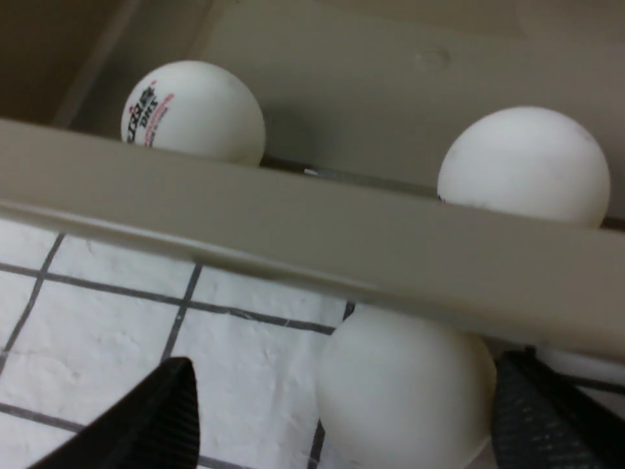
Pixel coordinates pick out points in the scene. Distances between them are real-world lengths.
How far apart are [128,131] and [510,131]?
0.10m

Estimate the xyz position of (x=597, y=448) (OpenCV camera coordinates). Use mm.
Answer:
(39, 29, 80)

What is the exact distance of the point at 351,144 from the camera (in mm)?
191

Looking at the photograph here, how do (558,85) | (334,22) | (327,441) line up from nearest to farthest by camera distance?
1. (327,441)
2. (558,85)
3. (334,22)

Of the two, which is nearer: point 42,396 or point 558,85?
point 42,396

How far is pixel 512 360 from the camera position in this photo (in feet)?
0.36

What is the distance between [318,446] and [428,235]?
3.65 inches

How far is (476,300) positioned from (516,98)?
0.449ft

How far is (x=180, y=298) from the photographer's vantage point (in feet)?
0.58

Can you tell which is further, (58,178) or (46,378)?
(46,378)

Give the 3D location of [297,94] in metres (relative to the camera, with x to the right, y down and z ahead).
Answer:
(-0.005, -0.048, 0.205)

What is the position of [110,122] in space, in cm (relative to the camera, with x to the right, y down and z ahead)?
(-7.2, -4.0, 21.2)

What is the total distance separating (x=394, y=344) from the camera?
0.12 meters

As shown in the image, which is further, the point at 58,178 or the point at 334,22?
the point at 334,22

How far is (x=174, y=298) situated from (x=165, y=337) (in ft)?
0.04

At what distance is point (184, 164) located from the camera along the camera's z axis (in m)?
0.09

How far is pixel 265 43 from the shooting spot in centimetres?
21.8

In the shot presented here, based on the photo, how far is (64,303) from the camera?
0.591 feet

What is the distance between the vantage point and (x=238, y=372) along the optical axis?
162 millimetres

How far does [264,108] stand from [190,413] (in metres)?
0.12

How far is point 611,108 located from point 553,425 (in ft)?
0.42

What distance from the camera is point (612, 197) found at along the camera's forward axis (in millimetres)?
168

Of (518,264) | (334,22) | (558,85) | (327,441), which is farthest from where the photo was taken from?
(334,22)
